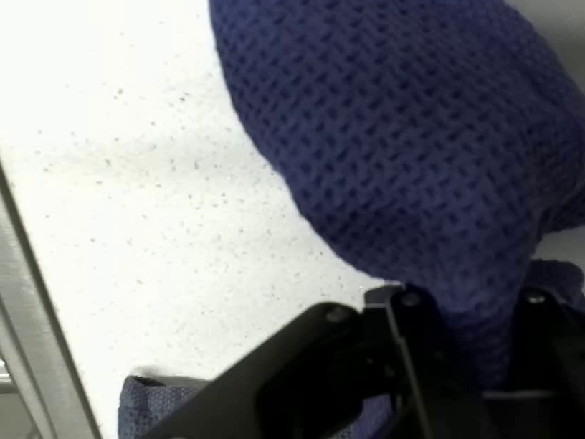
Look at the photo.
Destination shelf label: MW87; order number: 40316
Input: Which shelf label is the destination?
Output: The destination shelf label is MW87.
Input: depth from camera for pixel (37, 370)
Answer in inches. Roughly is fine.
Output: 15 inches.
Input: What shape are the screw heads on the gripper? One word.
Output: Round
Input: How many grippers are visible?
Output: There is one gripper visible.
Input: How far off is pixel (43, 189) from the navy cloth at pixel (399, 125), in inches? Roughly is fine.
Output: 10 inches.
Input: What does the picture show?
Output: A black gripper holds a textured navy cloth above a speckled white surface with a metal edge at the left.
